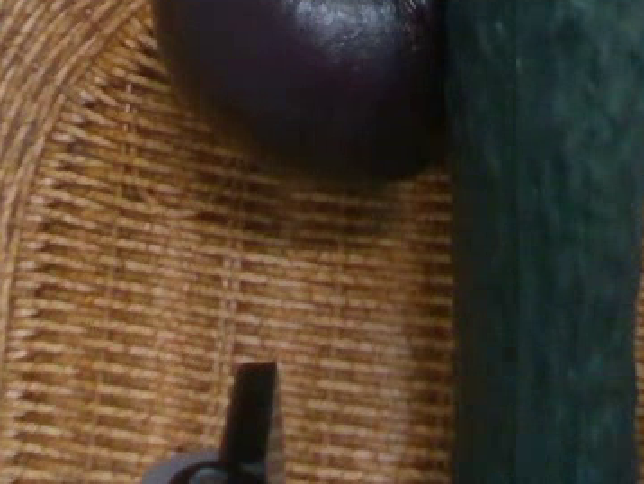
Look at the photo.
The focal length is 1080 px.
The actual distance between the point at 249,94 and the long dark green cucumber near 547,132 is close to 6 cm.
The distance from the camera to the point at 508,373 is 20 cm.
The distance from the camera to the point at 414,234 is 26 cm.
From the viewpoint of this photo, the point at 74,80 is 28 cm away.
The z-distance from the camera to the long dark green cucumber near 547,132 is 19 cm.
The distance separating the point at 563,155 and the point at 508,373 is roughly 4 cm.
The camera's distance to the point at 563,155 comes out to 19 cm.
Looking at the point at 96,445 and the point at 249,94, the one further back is the point at 96,445.
